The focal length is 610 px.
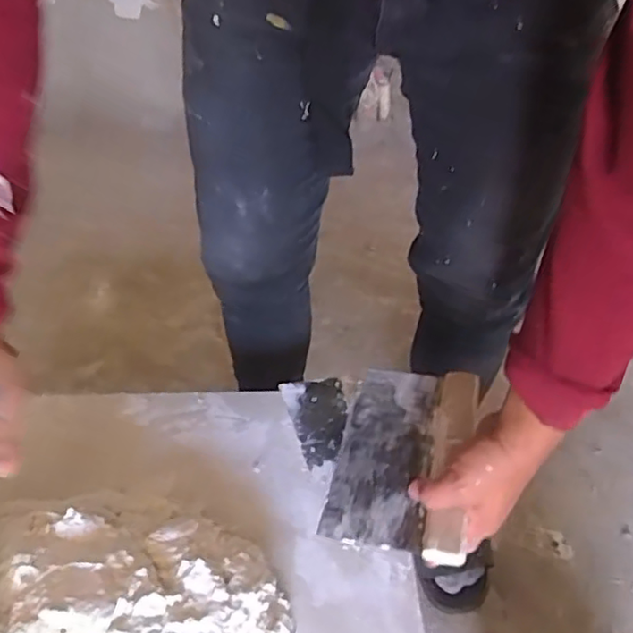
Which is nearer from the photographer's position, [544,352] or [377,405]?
[544,352]

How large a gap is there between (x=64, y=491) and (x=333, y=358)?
2.152ft

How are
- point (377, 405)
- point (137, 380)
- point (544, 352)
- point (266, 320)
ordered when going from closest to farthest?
point (544, 352) < point (377, 405) < point (266, 320) < point (137, 380)

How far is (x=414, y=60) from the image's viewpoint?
19.72 inches

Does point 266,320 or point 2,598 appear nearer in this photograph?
point 2,598

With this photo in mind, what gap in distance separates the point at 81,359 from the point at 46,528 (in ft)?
2.046

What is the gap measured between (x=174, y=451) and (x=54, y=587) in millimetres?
198

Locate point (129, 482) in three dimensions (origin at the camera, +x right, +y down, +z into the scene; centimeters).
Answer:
(-17.9, 15.8, 58.3)

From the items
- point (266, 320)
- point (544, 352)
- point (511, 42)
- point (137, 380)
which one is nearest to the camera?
point (544, 352)

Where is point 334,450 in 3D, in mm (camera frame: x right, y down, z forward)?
(18, 133, 608)

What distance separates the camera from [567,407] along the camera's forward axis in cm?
41.6

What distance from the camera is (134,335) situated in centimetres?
112.1

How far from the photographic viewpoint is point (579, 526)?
2.875ft

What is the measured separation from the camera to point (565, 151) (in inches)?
20.48

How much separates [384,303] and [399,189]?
30.0cm

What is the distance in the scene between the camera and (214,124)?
53.7cm

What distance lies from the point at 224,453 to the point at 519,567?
0.492 meters

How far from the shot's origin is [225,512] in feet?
1.796

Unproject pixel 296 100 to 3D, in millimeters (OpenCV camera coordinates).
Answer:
(-17, -183, 518)

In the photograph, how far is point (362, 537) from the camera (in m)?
0.471

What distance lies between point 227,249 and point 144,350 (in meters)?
0.551

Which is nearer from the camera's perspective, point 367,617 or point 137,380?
point 367,617

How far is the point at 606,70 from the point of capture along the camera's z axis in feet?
1.043
